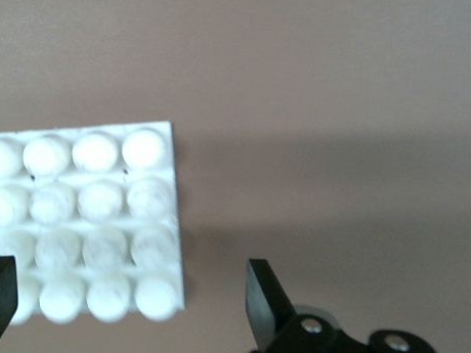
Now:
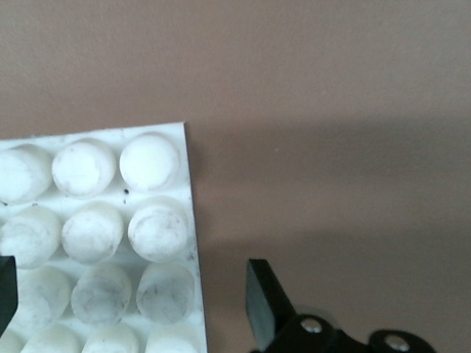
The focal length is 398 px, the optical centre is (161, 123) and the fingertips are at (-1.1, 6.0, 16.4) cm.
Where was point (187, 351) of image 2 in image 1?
[169, 291]
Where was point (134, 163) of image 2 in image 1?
[133, 149]
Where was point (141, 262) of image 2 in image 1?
[136, 222]
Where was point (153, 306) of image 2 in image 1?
[143, 255]
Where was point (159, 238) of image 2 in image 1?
[149, 206]
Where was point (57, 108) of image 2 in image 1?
[75, 108]
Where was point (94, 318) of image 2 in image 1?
[99, 263]
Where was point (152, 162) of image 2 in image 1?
[145, 149]
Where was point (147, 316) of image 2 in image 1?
[139, 262]
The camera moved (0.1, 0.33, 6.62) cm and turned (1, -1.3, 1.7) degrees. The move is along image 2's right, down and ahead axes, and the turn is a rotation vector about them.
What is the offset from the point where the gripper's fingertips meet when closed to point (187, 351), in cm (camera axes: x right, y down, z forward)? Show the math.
Same point in image 1: (169, 291)
Lens distortion: small
Corrected for the turn = (169, 291) rotated by (-1, 1.3, -1.7) degrees = (183, 299)
Parallax in y = 299 - 351 = -52 px
Pixels from centre = 299 - 123 = 176 px
Depth = (focal length * move down - pixels from centre * move ahead) / parallax = (398 * 0.33 - 176 * 6.62) / (-52) = (131.34 - 1165.12) / (-52) = -1033.78 / (-52) = 19.9 cm
Right of the camera = (x - centre x) * depth / focal length = (187 - 161) * 19.9 / 398 = 1.3 cm
Down from the camera = (y - centre y) * depth / focal length = (351 - 123) * 19.9 / 398 = 11.4 cm
Offset = (right, down, depth) - fingertips = (1.3, 11.4, 19.9) - (-1.1, 6.0, 16.4) = (2.4, 5.4, 3.5) cm
Would the fingertips close on that exact spot? no
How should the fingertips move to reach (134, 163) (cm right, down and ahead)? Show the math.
Same point in image 1: (133, 149)
Lens distortion: small
Corrected for the turn = (133, 149) rotated by (-1, 1.3, -1.7) degrees = (143, 157)
Parallax in x = 143 - 134 = 9 px, too small to triangulate
Depth ≈ 17.8 cm
Right of the camera = (x - centre x) * depth / focal length = (134 - 161) * 17.8 / 398 = -1.2 cm
Down from the camera = (y - centre y) * depth / focal length = (163 - 123) * 17.8 / 398 = 1.8 cm
Offset = (right, down, depth) - fingertips = (-1.2, 1.8, 17.8) - (-1.1, 6.0, 16.4) = (-0.1, -4.2, 1.4) cm
Would the fingertips close on that exact spot? no
